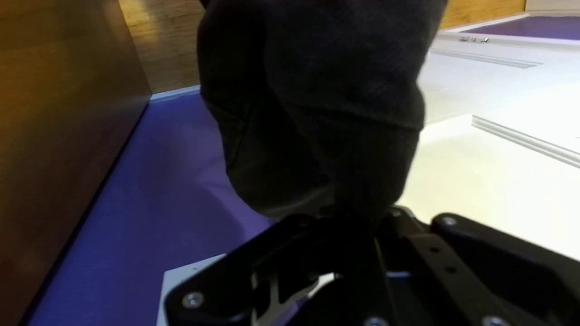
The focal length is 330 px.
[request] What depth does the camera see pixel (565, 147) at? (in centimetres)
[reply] Approximately 52.8 centimetres.
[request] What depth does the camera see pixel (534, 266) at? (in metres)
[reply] Somewhere near 0.097 metres.
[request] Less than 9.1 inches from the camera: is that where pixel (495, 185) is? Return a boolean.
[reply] False
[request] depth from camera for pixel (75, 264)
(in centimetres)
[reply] 45.9 centimetres or so.
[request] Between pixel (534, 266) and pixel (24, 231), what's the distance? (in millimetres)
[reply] They're about 500 millimetres apart.
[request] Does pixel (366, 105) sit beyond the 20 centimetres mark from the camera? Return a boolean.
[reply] False
